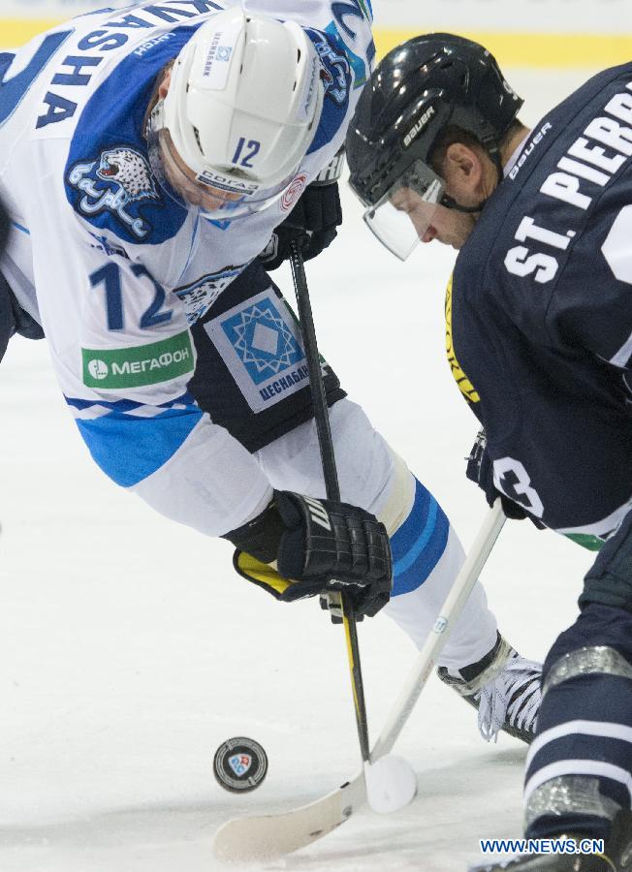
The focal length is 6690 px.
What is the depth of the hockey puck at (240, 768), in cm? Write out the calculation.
Edge pixels: (240, 737), (240, 794)
Real size ≈ 7.6 cm
Apparent size = 794 - 737 = 57 px
Distance = focal length * real size / apparent size = 6690 * 7.6 / 57 = 892.0 cm
